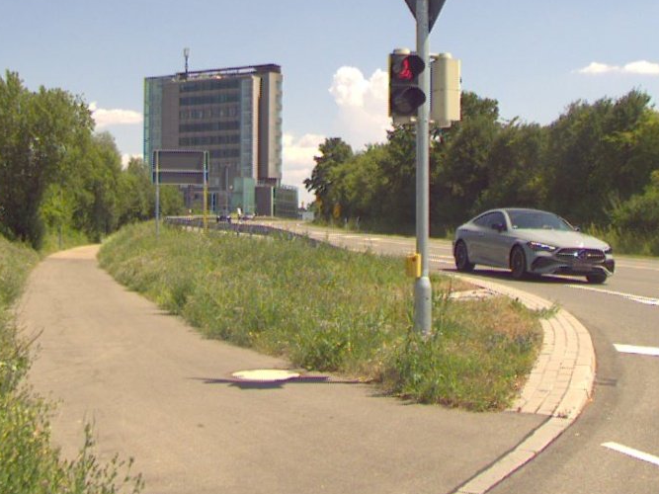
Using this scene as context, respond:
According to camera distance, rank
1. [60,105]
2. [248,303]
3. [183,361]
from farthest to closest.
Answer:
1. [60,105]
2. [248,303]
3. [183,361]

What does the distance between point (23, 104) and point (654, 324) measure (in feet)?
123

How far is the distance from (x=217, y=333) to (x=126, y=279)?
13.8 m

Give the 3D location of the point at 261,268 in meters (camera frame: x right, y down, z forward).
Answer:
(-1.12, 0.32, 15.58)

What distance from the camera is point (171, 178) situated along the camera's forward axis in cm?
3851

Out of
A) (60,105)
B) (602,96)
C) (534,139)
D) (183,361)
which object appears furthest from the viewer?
(534,139)

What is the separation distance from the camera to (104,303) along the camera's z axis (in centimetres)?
1799

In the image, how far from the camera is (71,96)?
46.8 meters

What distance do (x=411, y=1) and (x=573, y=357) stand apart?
3.32 metres

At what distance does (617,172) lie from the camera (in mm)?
54929

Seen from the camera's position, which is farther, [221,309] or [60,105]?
[60,105]

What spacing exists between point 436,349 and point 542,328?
84.7 inches

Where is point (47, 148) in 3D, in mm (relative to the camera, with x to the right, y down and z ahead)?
(-12743, -4254, 43061)

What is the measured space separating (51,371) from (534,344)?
4.52m

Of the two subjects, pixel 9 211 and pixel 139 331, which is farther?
pixel 9 211

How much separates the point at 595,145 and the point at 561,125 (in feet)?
10.8

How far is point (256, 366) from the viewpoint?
9.70m

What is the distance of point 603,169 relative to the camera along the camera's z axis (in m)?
54.9

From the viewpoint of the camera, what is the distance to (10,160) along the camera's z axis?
4320cm

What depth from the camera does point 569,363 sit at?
837 centimetres

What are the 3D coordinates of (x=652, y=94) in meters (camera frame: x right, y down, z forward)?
(16.79, -7.81, 53.78)

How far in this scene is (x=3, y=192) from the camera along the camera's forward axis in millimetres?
43047

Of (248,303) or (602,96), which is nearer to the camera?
(248,303)
